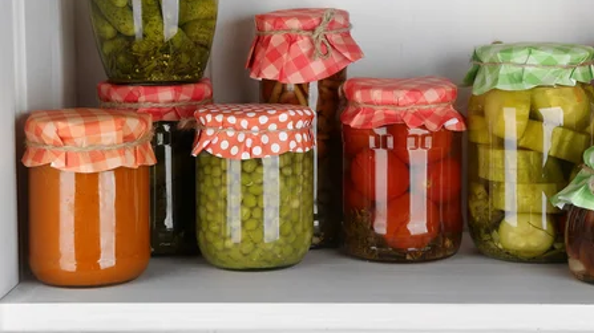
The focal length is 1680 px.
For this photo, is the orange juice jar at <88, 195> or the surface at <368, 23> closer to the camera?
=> the orange juice jar at <88, 195>
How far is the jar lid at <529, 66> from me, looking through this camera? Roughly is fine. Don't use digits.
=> one hundred twenty centimetres
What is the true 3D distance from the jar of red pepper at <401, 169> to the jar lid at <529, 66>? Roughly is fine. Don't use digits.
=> twelve centimetres
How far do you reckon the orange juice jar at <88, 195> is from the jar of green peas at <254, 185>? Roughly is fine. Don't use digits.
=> eleven centimetres
